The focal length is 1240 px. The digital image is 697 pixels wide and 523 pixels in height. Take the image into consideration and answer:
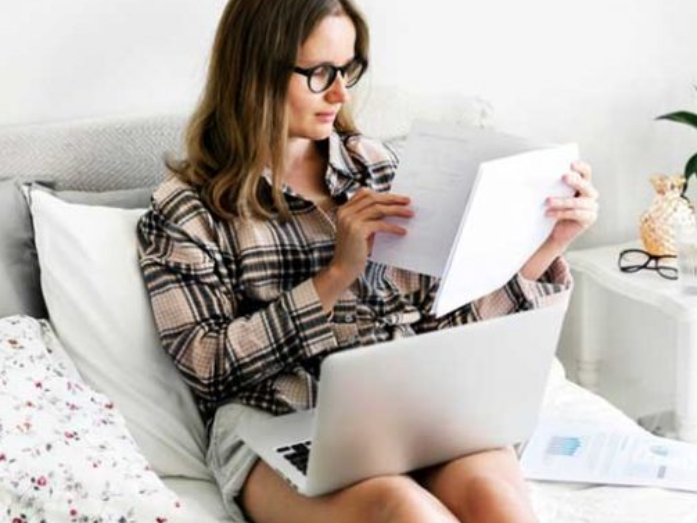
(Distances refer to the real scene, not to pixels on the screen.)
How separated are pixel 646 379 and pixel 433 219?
97 centimetres

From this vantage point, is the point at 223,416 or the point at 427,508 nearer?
the point at 427,508

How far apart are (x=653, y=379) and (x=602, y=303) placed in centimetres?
18

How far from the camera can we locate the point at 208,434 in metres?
1.77

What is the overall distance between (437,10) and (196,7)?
18.0 inches

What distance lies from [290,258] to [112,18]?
0.55m

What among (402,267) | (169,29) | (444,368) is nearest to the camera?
(444,368)

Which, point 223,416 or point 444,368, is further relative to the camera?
point 223,416

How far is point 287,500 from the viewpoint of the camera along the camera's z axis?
61.5 inches

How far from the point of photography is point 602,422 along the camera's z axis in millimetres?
1822

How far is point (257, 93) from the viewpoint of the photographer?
1746 millimetres

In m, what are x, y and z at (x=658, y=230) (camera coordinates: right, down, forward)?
(0.56, -0.05, 2.21)

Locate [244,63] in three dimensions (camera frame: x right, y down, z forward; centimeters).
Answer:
(-15, -28, 176)

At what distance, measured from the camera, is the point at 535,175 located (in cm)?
156

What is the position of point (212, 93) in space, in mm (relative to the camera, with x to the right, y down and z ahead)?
(-195, -241, 1795)

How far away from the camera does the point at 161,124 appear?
197 centimetres

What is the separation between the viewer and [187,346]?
5.56 feet

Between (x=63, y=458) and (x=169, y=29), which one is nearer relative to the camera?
(x=63, y=458)

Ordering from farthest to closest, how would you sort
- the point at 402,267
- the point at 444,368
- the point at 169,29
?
the point at 169,29 > the point at 402,267 > the point at 444,368

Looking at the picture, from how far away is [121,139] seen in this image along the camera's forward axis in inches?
76.5

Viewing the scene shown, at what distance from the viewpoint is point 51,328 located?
175 centimetres

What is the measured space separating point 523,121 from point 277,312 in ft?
2.92

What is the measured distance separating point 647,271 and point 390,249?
0.72 meters
